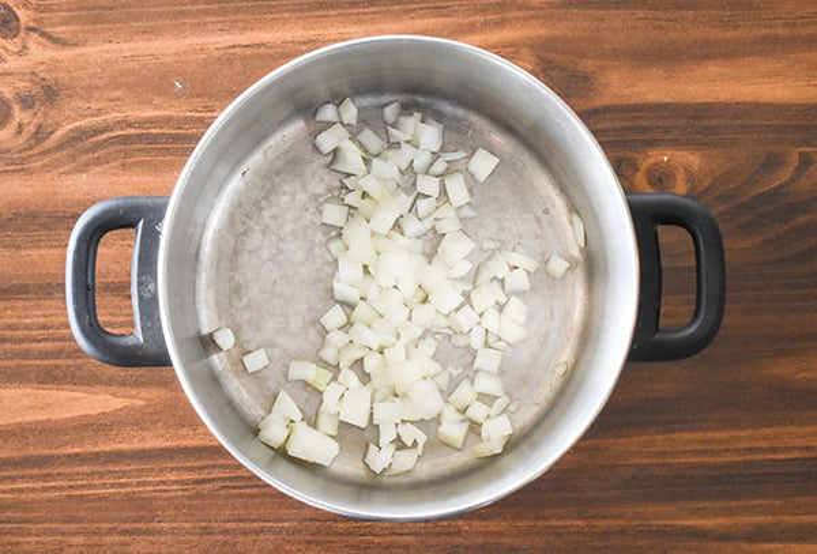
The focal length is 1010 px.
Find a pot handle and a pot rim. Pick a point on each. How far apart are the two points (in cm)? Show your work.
Pot handle: at (140, 281), depth: about 49.0 cm
Pot rim: at (424, 508), depth: about 48.9 cm
Gap in the image plane: about 17.6 cm
Depth gap = 49.0 - 48.9 = 0.1 cm
Total distance = sqrt(gap in the image plane^2 + depth gap^2) = sqrt(17.6^2 + 0.1^2) = 17.6 cm
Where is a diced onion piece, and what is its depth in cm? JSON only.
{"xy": [311, 445], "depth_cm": 53.5}
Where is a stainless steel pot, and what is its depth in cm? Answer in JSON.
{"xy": [285, 266], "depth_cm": 54.7}
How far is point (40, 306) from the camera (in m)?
0.538
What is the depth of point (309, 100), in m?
0.545
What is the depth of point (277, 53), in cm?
53.2
